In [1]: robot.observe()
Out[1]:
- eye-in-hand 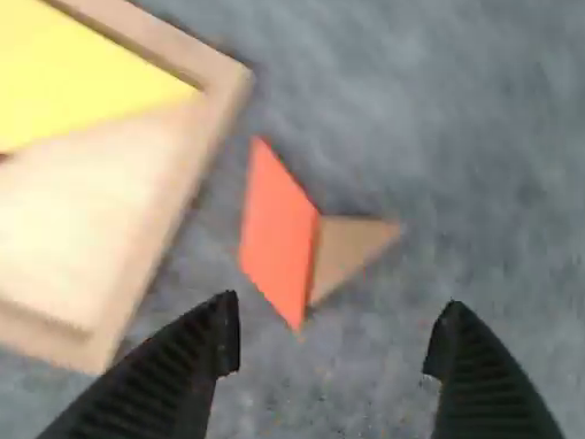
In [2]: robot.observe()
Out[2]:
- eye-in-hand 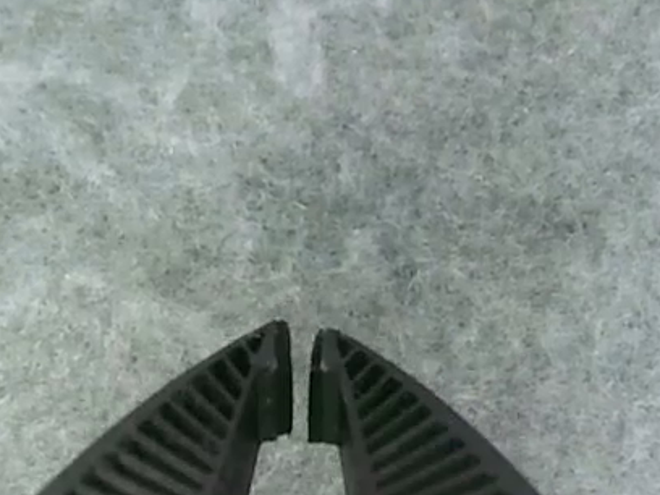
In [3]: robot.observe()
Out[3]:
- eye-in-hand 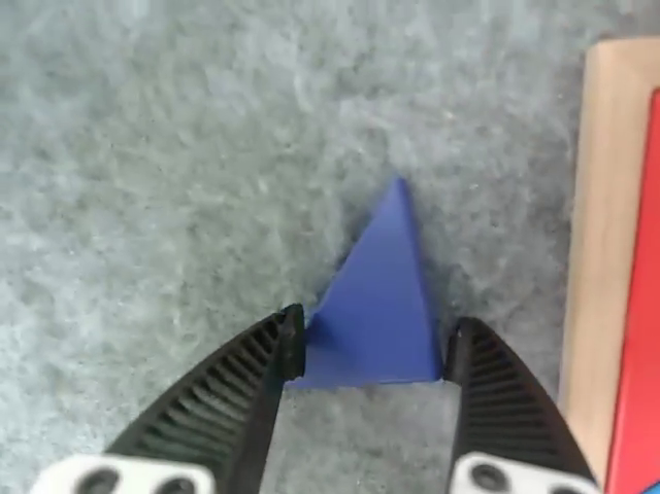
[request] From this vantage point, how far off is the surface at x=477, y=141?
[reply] 10.7 cm
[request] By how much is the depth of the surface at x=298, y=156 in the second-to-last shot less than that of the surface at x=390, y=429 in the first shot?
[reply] 6.1 cm
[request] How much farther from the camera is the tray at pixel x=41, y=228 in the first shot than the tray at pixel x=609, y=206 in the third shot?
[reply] 8.1 cm
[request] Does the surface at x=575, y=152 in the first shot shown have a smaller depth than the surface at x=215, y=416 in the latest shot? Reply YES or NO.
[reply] NO
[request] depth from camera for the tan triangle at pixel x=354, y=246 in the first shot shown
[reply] 19.4 cm
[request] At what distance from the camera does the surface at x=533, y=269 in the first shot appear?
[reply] 21.7 cm
